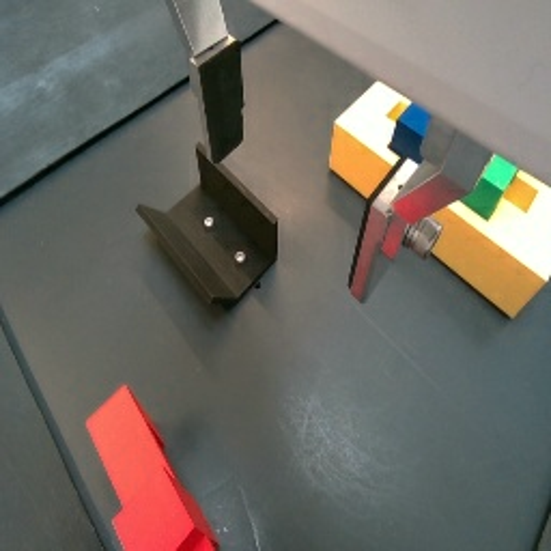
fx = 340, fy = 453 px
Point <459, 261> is 1.7 centimetres above the tabletop.
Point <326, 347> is 0.0 centimetres above the tabletop.
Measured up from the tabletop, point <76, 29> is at 7.2 centimetres.
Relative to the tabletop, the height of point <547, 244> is 5.4 centimetres.
